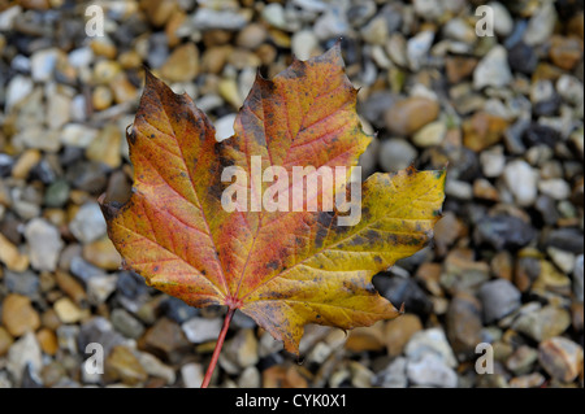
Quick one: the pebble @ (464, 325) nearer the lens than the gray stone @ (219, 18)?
yes
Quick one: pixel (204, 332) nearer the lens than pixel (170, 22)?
yes
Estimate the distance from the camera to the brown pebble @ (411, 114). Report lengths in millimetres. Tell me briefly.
I'd say 353 millimeters.
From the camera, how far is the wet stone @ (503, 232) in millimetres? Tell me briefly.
About 335 millimeters from the camera.
